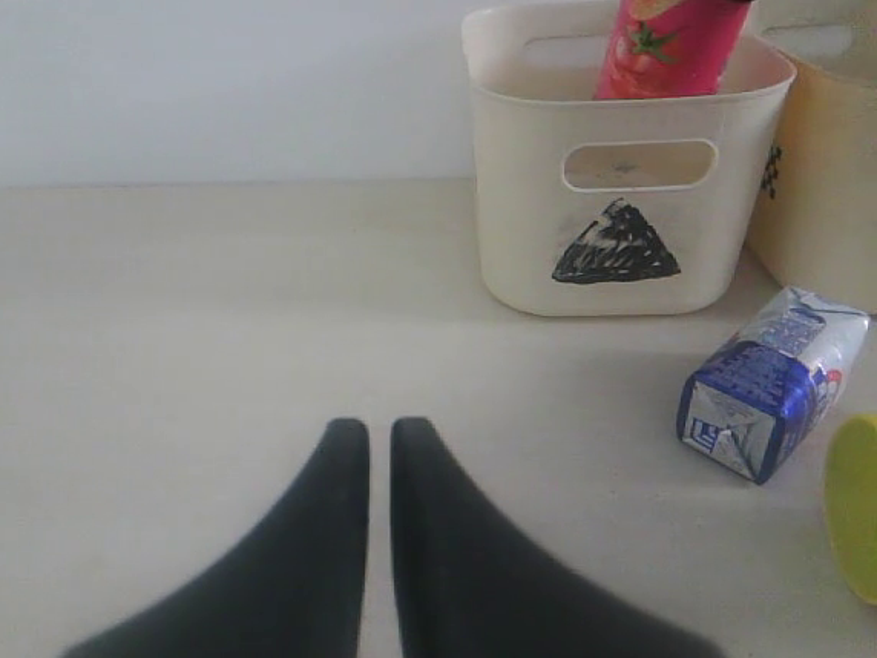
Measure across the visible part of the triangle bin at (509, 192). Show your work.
Physical size ≈ 16.3 cm
Edge pixels: (473, 161), (766, 155)
Size in the image = √((766 − 473)² + (161 − 155)²) = 293 px
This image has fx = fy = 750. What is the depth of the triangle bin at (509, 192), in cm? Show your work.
Depth = focal length × physical size ÷ size in the image = 750 × 16.3 ÷ 293 = 41.7 cm
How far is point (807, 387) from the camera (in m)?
0.34
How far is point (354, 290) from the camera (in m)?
0.53
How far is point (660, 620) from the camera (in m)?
0.30
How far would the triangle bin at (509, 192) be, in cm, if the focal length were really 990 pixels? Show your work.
Depth = focal length × physical size ÷ size in the image = 990 × 16.3 ÷ 293 = 55.1 cm
